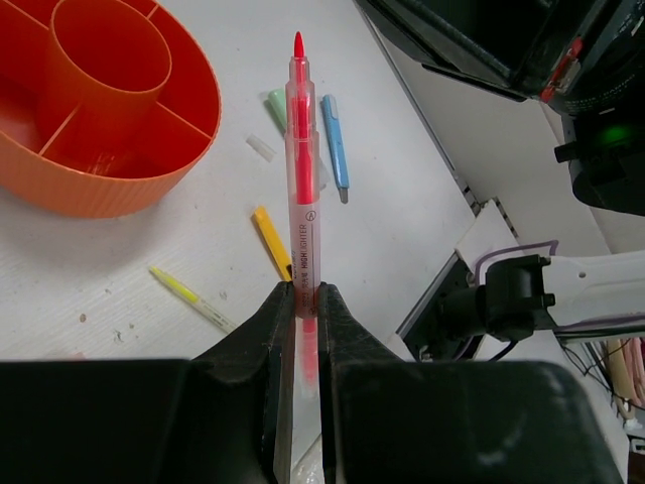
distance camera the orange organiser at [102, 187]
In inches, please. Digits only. 9.0
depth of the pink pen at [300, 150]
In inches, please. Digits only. 4.7
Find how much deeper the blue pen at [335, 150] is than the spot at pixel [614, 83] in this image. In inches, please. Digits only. 11.7
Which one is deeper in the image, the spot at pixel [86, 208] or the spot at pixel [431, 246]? spot at pixel [431, 246]
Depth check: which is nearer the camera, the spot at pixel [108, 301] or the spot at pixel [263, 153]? spot at pixel [108, 301]
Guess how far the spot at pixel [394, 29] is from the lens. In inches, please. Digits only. 4.7
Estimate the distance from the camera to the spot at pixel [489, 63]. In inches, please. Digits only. 4.9
